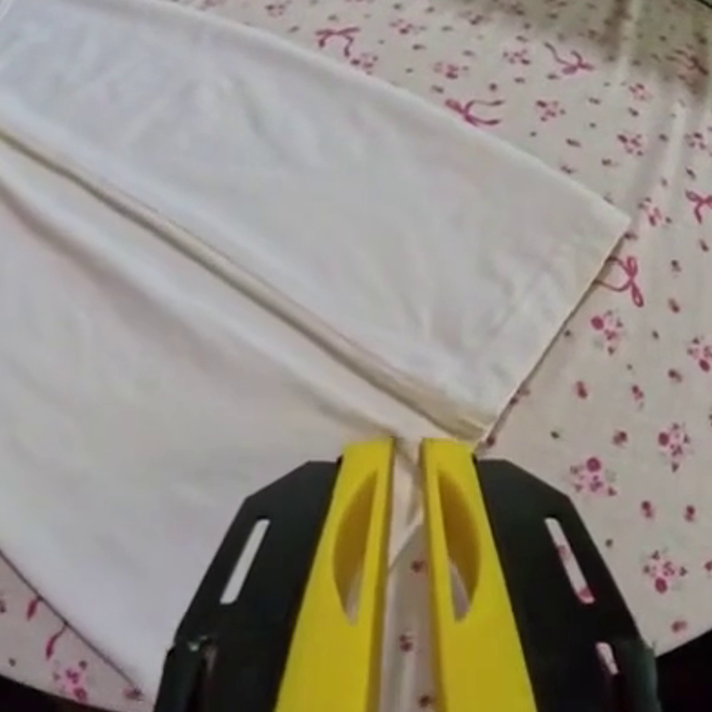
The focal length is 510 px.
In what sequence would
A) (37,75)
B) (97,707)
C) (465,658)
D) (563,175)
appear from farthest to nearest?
(37,75) → (563,175) → (97,707) → (465,658)

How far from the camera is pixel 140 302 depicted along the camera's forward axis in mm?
244

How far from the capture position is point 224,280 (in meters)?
0.246

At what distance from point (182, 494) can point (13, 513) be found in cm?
9.0

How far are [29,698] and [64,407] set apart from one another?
0.143 m

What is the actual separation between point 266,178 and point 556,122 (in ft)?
0.583

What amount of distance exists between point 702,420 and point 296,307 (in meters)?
0.206

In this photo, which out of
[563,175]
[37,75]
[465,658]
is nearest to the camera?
[465,658]

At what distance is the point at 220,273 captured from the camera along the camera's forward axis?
24.8 cm

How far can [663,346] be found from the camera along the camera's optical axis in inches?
9.11

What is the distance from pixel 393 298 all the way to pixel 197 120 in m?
0.170

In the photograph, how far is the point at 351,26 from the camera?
0.326m

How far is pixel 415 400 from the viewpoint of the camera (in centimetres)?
22.2

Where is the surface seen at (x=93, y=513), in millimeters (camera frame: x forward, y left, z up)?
(206, 120, -66)

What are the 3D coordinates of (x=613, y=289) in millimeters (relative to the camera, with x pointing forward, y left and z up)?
(243, -131, 38)

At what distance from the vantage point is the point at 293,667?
0.063 meters

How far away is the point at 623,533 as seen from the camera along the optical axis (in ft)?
0.648

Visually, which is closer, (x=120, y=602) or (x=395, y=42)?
(x=120, y=602)

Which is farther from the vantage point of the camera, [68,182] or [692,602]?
[68,182]

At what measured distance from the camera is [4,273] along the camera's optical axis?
25.7cm

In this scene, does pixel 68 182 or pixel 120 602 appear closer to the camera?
pixel 120 602

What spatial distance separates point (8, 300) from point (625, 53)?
0.444m

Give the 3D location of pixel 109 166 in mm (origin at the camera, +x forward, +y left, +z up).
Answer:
(280, 146, 116)
